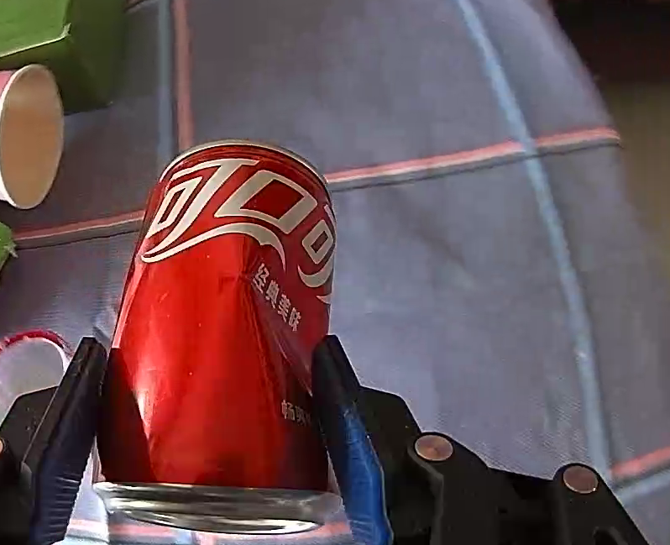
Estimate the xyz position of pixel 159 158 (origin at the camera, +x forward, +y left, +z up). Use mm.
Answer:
(244, 87, 57)

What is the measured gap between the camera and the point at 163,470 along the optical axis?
0.087 metres

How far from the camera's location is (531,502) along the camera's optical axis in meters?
0.078

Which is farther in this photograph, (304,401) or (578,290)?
(578,290)

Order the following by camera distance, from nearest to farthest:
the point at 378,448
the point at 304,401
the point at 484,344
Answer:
1. the point at 378,448
2. the point at 304,401
3. the point at 484,344

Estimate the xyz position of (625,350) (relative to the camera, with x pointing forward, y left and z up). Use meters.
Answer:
(0.194, -0.126, -0.035)

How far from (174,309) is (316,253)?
0.037 m

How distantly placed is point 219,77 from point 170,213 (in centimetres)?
16.4

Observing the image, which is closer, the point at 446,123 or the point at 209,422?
the point at 209,422

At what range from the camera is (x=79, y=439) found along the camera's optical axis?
0.278ft

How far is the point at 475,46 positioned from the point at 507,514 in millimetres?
230

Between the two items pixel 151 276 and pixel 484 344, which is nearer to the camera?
pixel 151 276

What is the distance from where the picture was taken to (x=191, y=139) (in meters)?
0.244

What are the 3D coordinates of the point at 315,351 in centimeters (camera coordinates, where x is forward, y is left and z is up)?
(11.1, 0.4, -1.7)

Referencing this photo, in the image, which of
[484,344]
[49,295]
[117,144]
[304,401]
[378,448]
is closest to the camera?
[378,448]

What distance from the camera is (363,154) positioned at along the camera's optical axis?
23.1 centimetres

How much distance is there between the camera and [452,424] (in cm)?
19.4

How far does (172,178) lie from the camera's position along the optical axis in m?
0.125

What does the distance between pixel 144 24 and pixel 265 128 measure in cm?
11.9

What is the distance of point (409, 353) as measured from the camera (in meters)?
0.204

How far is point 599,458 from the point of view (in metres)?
0.183

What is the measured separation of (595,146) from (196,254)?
20.1cm

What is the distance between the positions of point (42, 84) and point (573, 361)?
0.907ft
